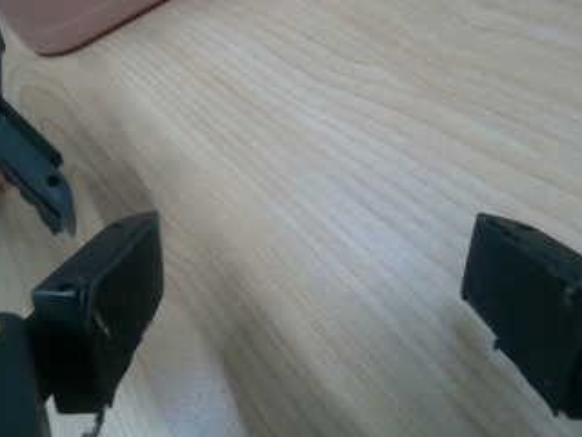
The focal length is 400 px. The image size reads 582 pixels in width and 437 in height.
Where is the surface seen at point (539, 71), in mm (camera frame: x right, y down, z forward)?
(96, -57, 157)

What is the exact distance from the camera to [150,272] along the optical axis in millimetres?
84

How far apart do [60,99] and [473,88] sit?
0.654 ft

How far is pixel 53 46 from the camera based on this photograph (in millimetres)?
224

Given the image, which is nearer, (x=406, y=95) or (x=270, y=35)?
(x=406, y=95)

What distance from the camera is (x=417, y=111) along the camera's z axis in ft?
0.51

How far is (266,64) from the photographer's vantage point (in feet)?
0.62

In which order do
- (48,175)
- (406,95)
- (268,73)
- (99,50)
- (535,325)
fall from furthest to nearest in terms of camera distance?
(99,50)
(268,73)
(406,95)
(48,175)
(535,325)

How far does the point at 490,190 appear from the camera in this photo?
0.13 meters

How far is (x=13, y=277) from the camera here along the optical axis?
0.14m

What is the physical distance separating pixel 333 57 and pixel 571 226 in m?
0.12

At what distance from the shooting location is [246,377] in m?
0.11

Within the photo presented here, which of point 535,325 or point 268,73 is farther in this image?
point 268,73

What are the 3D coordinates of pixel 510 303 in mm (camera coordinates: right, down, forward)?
(43, 17, 79)

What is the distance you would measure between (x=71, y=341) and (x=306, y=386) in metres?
0.07

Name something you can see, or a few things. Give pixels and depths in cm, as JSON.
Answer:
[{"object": "basket", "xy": [71, 20], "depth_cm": 21.8}]

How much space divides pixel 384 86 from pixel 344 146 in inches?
1.46

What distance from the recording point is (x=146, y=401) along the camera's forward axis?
0.11 meters
